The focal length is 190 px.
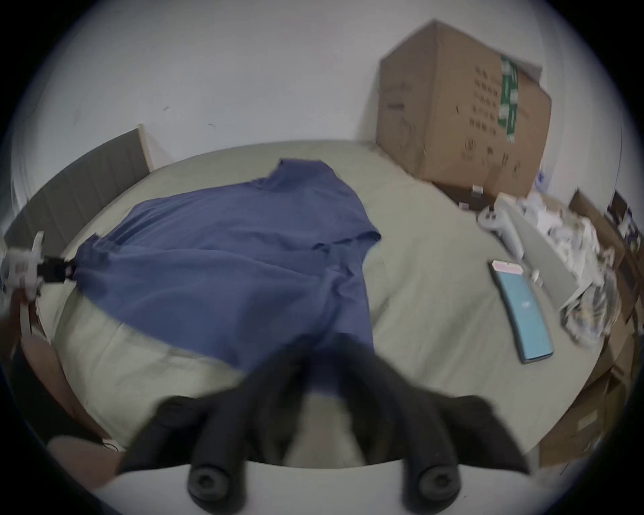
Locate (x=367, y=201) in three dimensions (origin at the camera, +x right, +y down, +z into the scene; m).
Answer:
(0.087, -0.108, 0.344)

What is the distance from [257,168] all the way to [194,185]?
0.202 m

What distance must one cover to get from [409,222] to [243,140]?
105.1cm

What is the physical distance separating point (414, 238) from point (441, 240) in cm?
4.9

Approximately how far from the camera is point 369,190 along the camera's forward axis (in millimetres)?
379

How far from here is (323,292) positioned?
0.177 metres

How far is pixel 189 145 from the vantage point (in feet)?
2.865

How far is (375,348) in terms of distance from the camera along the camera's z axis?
0.149 meters

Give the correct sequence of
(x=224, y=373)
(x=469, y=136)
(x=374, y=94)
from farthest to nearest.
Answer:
(x=374, y=94)
(x=469, y=136)
(x=224, y=373)

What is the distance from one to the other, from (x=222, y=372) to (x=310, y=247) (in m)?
0.167

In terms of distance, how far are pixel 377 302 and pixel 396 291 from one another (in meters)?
0.029

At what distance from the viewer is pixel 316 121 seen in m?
0.846

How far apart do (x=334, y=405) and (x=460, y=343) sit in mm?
133

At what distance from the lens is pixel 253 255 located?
0.221 m

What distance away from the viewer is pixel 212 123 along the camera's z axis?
2.644 ft

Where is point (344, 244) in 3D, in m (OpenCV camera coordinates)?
(0.028, -0.016, 0.236)

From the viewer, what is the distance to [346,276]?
0.636 feet

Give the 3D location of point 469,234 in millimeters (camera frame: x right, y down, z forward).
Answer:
(265, -41, 275)

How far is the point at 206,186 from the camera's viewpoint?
0.436 metres

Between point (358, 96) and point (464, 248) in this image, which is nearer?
point (464, 248)

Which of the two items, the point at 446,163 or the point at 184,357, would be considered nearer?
the point at 184,357

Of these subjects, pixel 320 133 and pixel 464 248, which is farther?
pixel 320 133

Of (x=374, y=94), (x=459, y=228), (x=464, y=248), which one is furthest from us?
(x=374, y=94)
